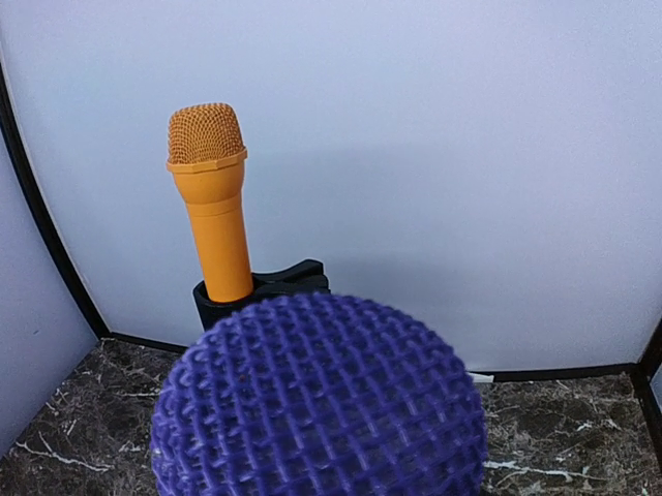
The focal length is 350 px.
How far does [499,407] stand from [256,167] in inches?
19.08

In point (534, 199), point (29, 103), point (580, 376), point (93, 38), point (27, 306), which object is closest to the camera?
point (534, 199)

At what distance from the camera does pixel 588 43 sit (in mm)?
259

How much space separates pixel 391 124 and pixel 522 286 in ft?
0.913

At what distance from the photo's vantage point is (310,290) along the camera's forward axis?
0.241m

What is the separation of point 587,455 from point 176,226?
0.700m

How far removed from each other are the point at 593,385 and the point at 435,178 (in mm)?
422

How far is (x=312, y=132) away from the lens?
0.401 metres

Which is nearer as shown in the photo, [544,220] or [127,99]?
[544,220]

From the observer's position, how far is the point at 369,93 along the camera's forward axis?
0.361 meters

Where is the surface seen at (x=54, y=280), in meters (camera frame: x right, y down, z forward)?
(-0.627, 0.075, 0.667)

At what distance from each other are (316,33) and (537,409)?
0.578 m

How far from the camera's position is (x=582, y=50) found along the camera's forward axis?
0.868 ft

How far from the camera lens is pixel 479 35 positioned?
29.6cm

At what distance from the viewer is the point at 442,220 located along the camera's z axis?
1.357 ft

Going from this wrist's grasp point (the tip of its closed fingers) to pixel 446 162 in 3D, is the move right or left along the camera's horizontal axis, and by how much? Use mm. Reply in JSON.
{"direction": "right", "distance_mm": 141}

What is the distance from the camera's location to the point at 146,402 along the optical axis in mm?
554

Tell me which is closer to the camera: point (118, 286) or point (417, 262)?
point (417, 262)

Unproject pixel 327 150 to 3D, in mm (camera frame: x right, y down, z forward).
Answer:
(7, -116, 408)

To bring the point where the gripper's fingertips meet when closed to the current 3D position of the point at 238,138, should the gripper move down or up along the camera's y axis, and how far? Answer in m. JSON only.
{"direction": "up", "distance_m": 0.115}

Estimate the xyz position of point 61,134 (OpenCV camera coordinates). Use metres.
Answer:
(-0.475, -0.209, 0.505)

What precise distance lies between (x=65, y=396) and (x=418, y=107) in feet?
2.728

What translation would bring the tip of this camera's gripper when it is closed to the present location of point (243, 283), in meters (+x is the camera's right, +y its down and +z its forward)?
(-0.052, -0.029, 0.139)

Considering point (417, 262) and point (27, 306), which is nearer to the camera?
point (417, 262)

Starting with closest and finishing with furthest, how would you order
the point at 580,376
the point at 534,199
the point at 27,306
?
the point at 534,199 → the point at 580,376 → the point at 27,306

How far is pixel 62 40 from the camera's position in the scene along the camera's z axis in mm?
405

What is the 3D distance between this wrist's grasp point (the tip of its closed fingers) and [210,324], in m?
0.165
